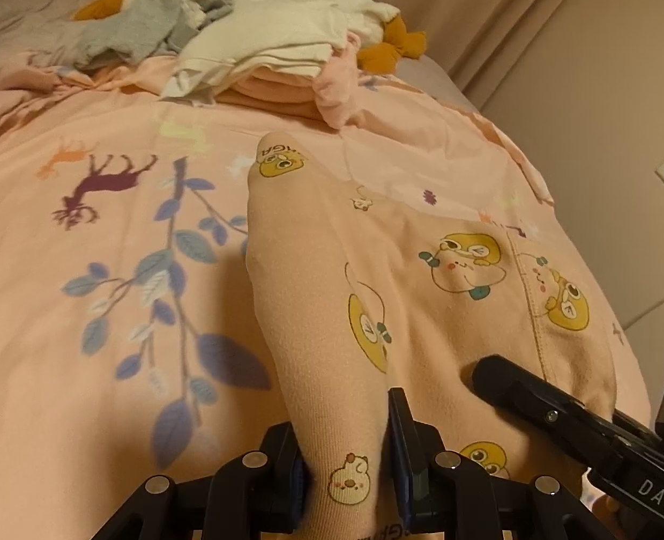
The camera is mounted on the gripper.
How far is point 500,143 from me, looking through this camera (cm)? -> 69.1 centimeters.
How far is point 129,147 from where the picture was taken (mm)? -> 300 millimeters.
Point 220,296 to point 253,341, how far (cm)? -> 4.2 centimeters.
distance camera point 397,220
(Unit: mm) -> 184 millimeters.
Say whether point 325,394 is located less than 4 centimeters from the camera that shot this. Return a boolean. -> False
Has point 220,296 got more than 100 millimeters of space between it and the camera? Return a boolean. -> True
